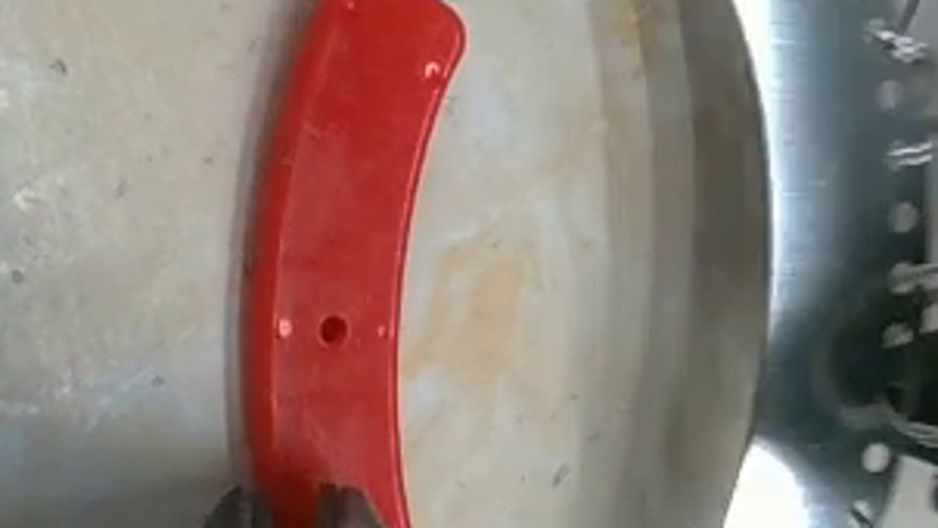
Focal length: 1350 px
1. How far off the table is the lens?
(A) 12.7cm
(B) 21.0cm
(A)
